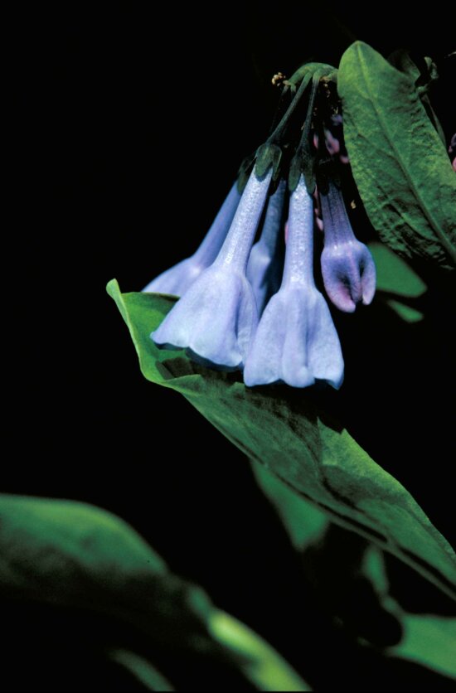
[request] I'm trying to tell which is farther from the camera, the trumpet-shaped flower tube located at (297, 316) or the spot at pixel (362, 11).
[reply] spot at pixel (362, 11)
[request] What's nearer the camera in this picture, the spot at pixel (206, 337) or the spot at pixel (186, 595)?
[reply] spot at pixel (206, 337)
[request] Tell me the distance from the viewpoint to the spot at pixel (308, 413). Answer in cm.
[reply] 11.6
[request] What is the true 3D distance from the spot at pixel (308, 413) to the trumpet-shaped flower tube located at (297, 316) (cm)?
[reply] 1.1
